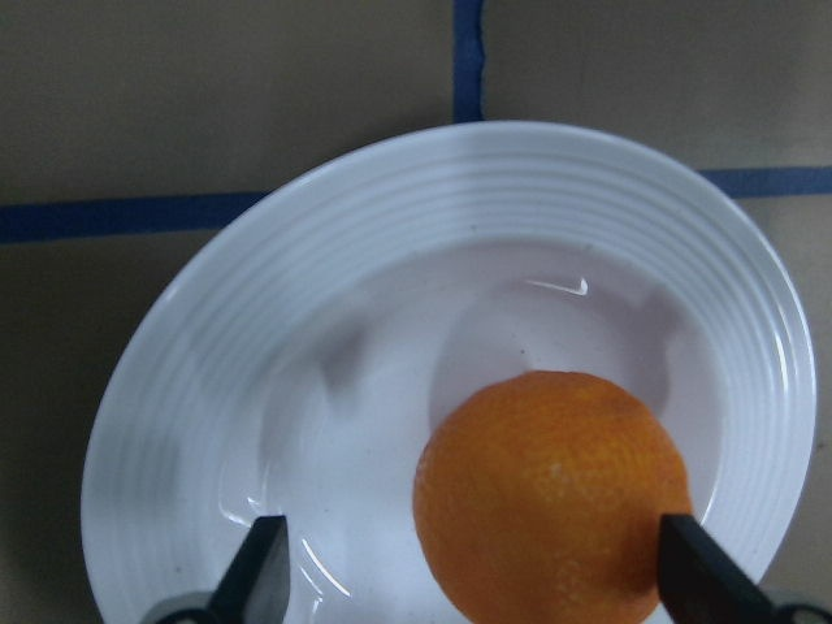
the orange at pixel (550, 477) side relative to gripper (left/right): right
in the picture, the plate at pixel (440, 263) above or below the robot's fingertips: above
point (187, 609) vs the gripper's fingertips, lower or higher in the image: lower
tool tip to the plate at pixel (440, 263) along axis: 0.6 cm
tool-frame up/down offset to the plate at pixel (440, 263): up: 7.1 cm
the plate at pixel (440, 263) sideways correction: left: 0.7 cm
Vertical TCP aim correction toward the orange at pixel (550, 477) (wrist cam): up
